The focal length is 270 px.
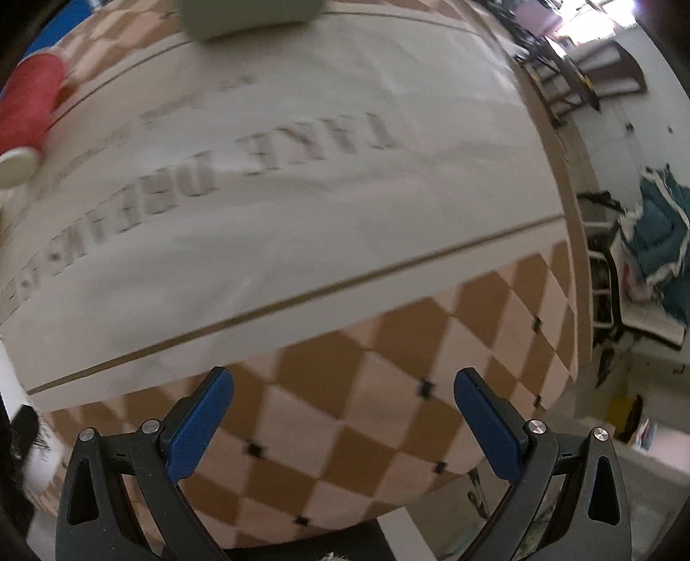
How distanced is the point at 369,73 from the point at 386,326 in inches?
7.37

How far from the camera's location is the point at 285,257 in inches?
5.89

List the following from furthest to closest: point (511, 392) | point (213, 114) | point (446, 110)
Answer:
point (511, 392) → point (446, 110) → point (213, 114)

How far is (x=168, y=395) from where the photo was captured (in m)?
0.140

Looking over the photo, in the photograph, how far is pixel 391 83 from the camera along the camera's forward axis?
0.501 ft

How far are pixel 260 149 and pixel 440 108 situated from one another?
141mm

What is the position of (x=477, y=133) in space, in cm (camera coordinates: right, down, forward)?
(11.1, -13.3, 17.0)

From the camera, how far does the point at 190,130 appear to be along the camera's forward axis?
129 millimetres

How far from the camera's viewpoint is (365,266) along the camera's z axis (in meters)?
0.160

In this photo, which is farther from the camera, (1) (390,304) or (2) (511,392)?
(2) (511,392)

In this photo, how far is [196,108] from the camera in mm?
128

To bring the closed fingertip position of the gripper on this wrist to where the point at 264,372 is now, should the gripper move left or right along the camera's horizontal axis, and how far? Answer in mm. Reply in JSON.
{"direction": "left", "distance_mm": 49}

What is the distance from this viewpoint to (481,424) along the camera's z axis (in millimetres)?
81

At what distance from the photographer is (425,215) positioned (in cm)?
16.5

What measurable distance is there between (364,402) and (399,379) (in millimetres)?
28

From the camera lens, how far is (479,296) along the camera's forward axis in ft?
0.587

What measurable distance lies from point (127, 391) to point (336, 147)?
0.219 meters

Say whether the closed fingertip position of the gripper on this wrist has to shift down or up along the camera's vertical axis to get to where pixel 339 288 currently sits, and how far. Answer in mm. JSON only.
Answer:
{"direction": "up", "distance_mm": 40}

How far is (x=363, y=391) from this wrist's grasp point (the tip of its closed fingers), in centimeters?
4.7

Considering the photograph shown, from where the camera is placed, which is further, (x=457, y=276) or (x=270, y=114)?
(x=457, y=276)

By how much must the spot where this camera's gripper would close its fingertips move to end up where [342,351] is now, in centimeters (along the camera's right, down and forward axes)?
(-0.1, -0.2, 3.2)

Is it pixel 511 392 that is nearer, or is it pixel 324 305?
pixel 324 305

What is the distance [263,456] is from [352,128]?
0.756ft

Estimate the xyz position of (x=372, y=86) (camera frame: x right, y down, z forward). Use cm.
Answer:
(2.2, -15.2, 15.0)

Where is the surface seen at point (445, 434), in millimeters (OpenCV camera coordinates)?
(83, 114, 184)

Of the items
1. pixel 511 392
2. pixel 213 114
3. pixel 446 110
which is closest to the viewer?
pixel 213 114

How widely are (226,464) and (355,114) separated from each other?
261 mm
